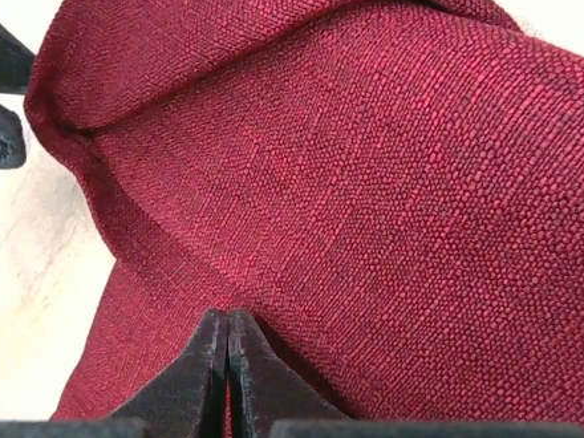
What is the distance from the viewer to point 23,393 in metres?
0.232

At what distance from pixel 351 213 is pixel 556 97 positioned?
44 millimetres

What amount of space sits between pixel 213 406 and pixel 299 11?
0.078 meters

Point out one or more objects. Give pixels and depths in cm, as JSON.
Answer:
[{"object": "napkin", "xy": [458, 201], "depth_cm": 10.4}]

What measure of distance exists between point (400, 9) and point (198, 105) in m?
0.055

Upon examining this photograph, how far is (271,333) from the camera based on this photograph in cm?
13.4

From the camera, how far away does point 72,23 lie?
151mm

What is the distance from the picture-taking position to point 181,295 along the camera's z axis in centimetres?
15.6

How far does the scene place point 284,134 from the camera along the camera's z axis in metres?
0.130

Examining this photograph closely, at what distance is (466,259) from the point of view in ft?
0.347

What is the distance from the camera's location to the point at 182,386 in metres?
0.089

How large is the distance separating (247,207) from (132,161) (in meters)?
0.042

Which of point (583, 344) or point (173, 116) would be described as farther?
point (173, 116)

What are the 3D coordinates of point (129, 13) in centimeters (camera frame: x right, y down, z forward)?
(-4.1, -5.2, 14.6)

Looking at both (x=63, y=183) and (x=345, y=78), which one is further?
(x=63, y=183)

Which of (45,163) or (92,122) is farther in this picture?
(45,163)

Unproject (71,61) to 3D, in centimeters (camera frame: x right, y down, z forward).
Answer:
(-6.0, -4.2, 15.3)

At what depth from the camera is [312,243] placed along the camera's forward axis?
129 millimetres
